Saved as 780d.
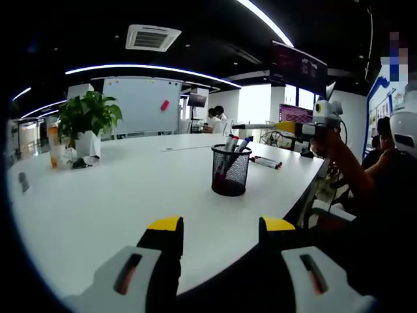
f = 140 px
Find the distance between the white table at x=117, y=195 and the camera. About 239mm.
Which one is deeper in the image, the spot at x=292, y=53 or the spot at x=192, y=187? The spot at x=292, y=53.
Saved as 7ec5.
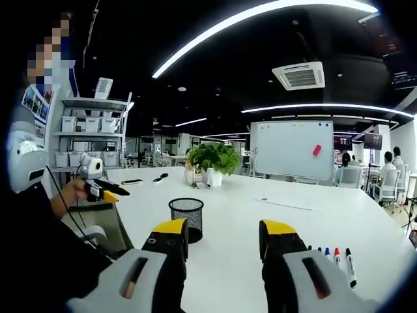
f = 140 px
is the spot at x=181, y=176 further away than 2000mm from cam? No.
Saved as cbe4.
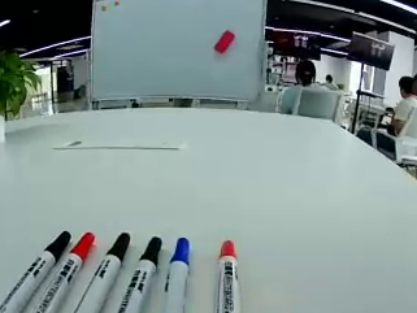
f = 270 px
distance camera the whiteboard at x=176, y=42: About 1264mm.
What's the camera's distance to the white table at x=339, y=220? About 262mm.
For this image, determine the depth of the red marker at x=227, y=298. About 132mm.
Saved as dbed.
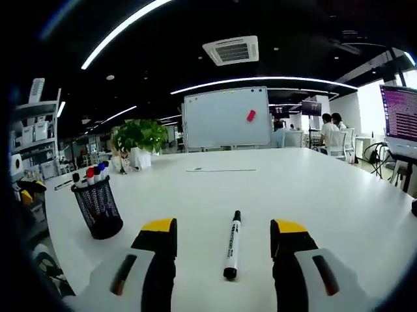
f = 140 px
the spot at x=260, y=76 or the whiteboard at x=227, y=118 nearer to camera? The whiteboard at x=227, y=118.
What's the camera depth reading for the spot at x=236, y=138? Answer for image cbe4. About 586mm.
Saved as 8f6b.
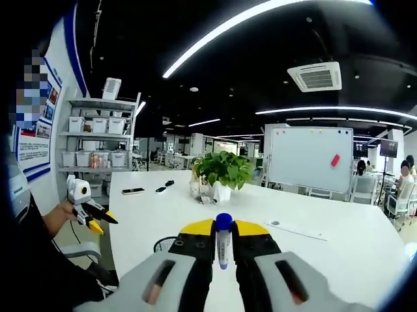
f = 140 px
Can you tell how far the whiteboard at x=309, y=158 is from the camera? About 1103mm.
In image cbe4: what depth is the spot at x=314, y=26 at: About 5357mm.
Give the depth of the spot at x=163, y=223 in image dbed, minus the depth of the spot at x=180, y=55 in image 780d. -2960mm.
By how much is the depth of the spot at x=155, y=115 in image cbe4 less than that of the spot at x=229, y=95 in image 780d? 5090mm.
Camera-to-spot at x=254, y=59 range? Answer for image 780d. About 3374mm.
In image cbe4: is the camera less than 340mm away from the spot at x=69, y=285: Yes.
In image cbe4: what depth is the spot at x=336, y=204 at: About 297mm.
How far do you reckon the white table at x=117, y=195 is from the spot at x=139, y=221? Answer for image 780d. About 109mm.
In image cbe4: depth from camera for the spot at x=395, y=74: About 5031mm.
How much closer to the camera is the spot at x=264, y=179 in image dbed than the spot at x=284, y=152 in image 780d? 419mm.
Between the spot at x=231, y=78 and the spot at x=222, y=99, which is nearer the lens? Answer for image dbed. The spot at x=222, y=99.
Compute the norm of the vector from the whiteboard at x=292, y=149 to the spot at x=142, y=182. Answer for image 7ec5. About 1417mm.
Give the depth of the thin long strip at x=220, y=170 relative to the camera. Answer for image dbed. About 547mm.
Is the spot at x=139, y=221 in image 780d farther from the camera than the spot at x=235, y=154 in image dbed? No.
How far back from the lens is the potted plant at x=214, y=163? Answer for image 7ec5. About 853mm.
